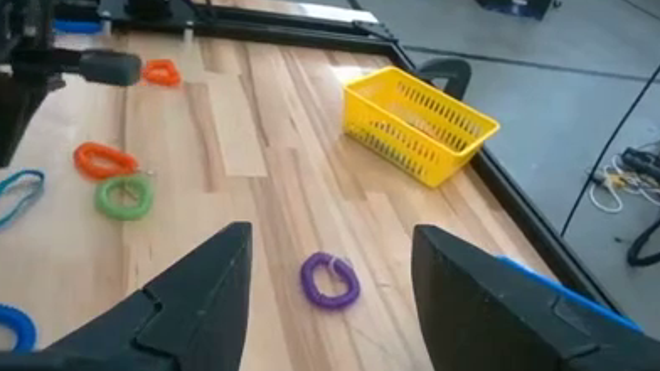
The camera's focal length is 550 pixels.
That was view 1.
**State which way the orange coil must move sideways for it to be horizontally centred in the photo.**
Right.

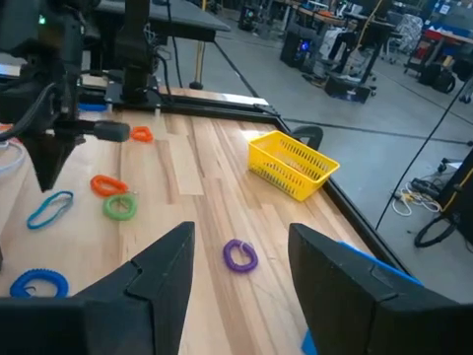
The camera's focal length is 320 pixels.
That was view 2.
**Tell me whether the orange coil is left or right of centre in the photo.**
Left.

